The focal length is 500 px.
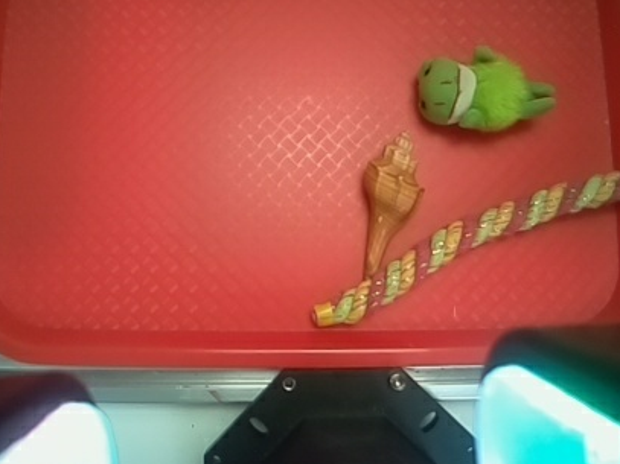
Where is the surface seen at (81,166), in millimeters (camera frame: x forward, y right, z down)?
(290, -134, -38)

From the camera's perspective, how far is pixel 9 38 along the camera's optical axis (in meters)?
0.294

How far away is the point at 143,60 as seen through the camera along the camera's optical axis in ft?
0.964

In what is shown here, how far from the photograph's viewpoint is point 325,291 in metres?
0.286

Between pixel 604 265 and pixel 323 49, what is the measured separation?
8.17 inches

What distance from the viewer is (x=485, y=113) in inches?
10.41

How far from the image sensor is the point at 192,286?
286 millimetres

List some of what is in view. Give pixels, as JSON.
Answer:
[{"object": "rope", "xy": [504, 221]}]

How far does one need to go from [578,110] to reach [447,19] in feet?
0.312

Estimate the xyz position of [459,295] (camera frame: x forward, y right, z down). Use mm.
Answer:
(285, 84, 36)

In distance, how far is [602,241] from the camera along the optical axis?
290 mm

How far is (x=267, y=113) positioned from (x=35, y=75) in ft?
0.470

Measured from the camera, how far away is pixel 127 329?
285mm

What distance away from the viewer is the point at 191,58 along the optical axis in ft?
0.965

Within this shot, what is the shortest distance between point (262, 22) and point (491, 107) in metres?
0.141
